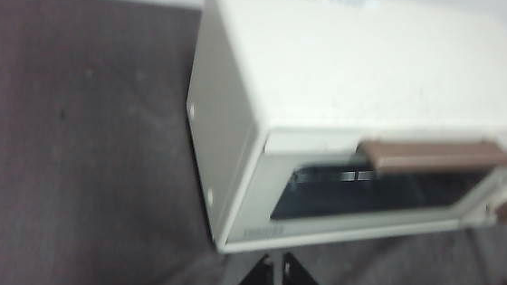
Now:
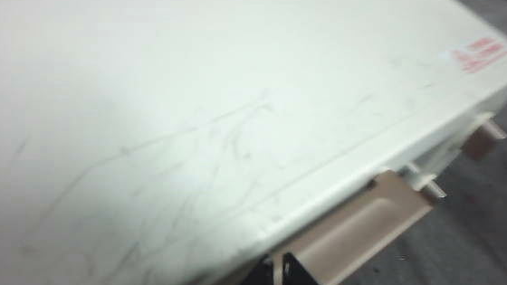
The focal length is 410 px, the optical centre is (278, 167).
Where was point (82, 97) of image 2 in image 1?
[357, 50]
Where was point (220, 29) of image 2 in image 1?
[419, 46]
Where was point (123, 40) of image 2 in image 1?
[374, 35]
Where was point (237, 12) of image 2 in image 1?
[429, 42]
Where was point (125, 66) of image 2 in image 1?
[374, 45]
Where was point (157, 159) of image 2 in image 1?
[386, 82]
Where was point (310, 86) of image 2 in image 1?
[461, 83]
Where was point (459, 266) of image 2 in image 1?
out of view
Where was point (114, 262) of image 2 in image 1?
[368, 106]
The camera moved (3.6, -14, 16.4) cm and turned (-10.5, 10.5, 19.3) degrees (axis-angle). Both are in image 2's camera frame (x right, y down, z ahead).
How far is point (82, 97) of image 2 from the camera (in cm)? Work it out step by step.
Same point in image 1: (357, 50)
Lens distortion: small
Without the rotation = (357, 50) rotated by (10.5, -10.5, -19.3) degrees = (226, -43)
Parallax in x = 226 - 82 = 144 px
Pixels from centre = 226 - 278 = -52 px
Depth = (focal length * move right - pixels from centre * move ahead) / parallax = (410 * 3.6 - (-52) * 16.4) / 144 = (1476 - (-852.8)) / 144 = 2328.8 / 144 = 16.2 cm
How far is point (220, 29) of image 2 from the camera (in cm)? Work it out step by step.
Same point in image 1: (419, 46)
Lens distortion: small
Without the rotation = (419, 46) rotated by (10.5, -10.5, -19.3) degrees = (286, -64)
Parallax in y = -64 - 29 = -93 px
Pixels from centre = -64 - 167 = -231 px
Depth = (focal length * move down - pixels from centre * move ahead) / parallax = (410 * (-14) - (-231) * 16.4) / (-93) = (-5740 - (-3788.4)) / (-93) = -1951.6 / (-93) = 21.0 cm
